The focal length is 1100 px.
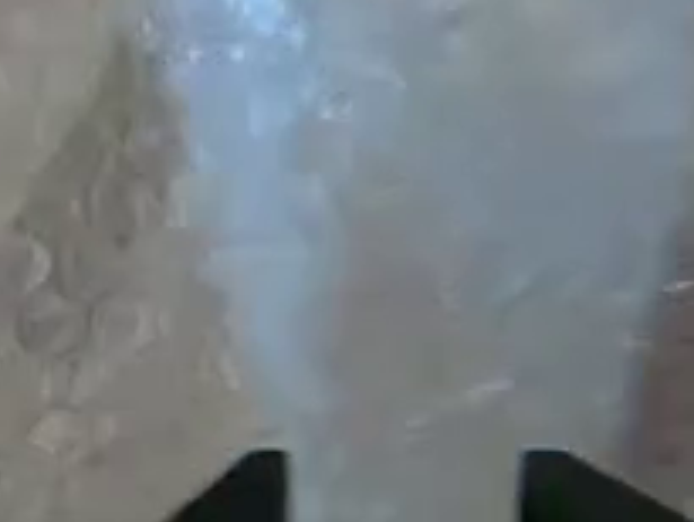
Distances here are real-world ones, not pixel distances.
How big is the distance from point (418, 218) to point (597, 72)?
0.128 ft

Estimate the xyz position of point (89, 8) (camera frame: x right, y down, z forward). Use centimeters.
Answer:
(-3.8, -3.7, 16.1)

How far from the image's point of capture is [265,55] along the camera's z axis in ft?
0.556

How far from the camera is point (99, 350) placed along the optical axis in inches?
6.55

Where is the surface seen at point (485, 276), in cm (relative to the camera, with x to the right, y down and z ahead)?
(2.3, 0.3, 18.3)

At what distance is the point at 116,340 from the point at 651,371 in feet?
0.303

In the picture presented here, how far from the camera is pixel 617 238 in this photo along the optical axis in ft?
0.619

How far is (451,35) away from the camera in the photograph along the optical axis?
17.7cm

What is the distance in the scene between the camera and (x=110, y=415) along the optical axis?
0.168 meters

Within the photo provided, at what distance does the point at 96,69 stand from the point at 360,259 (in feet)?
0.165

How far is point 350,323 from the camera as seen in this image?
0.178 metres

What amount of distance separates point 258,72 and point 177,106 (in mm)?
14

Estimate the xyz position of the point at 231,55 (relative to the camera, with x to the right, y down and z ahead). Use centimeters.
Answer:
(-1.8, -3.1, 16.8)

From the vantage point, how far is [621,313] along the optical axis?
0.623 ft

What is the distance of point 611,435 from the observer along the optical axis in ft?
0.629

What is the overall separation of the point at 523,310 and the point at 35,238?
80mm

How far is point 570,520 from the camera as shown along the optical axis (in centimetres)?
9.0

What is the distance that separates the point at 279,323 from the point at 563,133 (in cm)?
5.7
